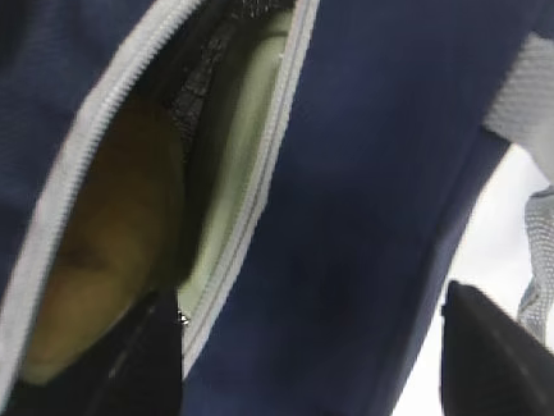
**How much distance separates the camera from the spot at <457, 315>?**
I'd say 10.6cm.

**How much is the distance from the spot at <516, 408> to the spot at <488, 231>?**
It comes to 25.2cm.

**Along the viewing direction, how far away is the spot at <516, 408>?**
Somewhere near 8.2cm.

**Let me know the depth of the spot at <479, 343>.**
9.6cm from the camera.

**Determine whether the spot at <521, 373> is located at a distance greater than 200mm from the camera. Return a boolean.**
false

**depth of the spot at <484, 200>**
The spot at <484, 200> sits about 32.2cm away.

